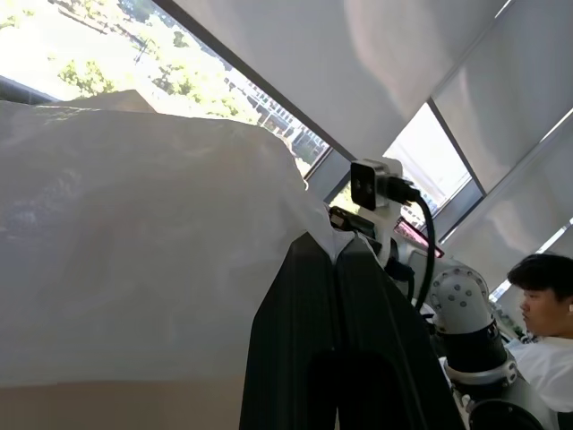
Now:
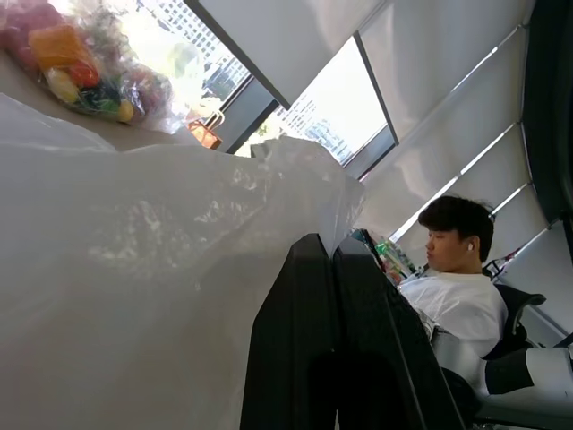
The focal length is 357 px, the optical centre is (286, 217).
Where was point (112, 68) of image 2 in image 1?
hidden
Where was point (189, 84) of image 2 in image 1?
hidden
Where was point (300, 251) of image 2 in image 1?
on the gripper
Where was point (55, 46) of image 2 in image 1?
hidden
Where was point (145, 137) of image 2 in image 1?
hidden
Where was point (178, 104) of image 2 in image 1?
hidden
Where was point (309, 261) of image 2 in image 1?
on the gripper
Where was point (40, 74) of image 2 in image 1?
hidden
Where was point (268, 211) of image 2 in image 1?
hidden
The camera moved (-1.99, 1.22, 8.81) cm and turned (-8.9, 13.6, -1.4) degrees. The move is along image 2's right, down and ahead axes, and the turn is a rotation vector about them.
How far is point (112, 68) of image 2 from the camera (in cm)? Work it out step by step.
Match in image 1: hidden, so can't triangulate
Depth by eye ≈ 50.3 cm
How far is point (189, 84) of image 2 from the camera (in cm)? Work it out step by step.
Match in image 1: hidden, so can't triangulate
Depth by eye ≈ 67.5 cm
